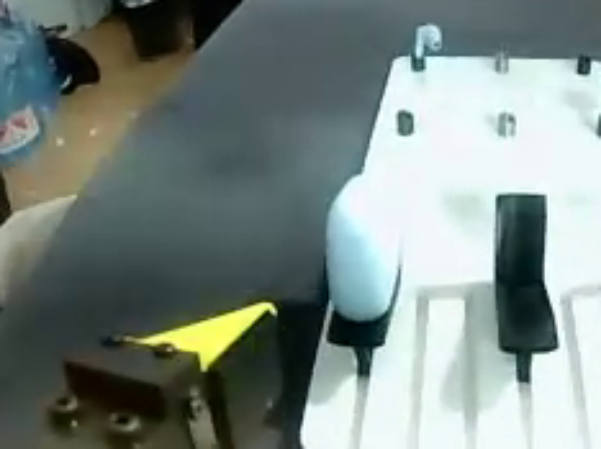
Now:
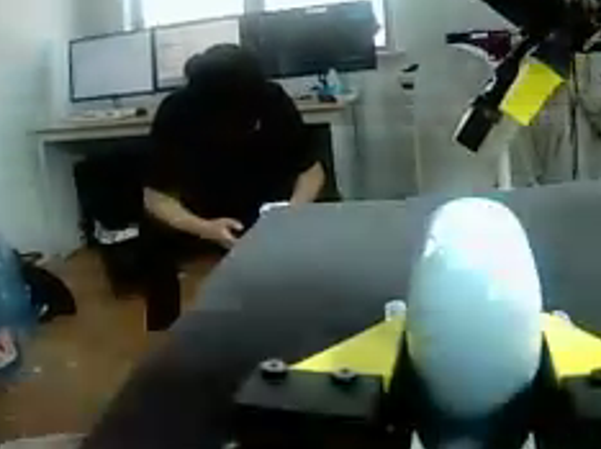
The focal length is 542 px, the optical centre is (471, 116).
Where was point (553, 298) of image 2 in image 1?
[590, 53]
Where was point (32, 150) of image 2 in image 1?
out of view
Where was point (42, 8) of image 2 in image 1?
out of view
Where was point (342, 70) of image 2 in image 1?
out of view
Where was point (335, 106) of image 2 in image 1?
out of view
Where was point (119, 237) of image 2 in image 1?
out of view
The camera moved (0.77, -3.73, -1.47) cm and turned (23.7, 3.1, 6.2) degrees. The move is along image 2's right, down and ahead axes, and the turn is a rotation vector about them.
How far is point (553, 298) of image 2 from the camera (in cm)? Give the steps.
Same point in image 1: (590, 53)
Lens distortion: too large to triangulate
Depth ≈ 44.5 cm
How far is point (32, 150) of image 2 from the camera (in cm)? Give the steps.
Same point in image 1: out of view, so can't triangulate
Depth ≈ 201.9 cm
